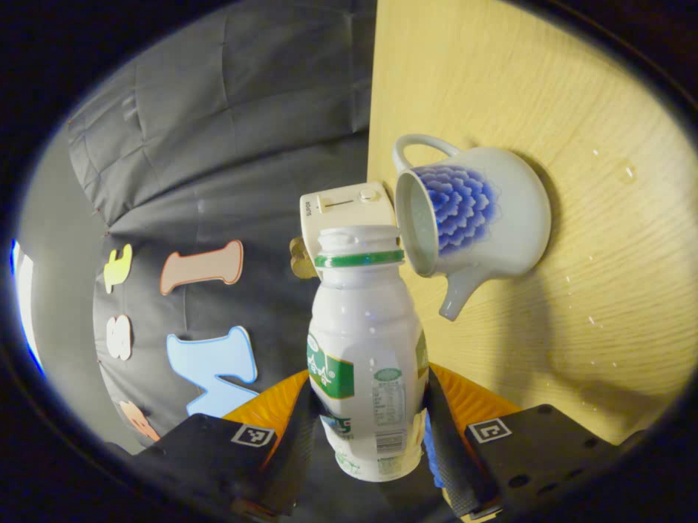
Is the point at (445, 427) farther from the camera than the point at (563, 345)?
No

What depth would a depth sensor at the camera report for the point at (514, 225)?
3.7 in

Between the point at (249, 279) and the point at (401, 400), what's closest to the camera?
The point at (401, 400)

Which is more close to camera, the point at (403, 121) or the point at (549, 338)?
The point at (549, 338)

Not the pixel distance, the real one: how far is the point at (445, 427) from the point at (563, 345)?
3.8 in

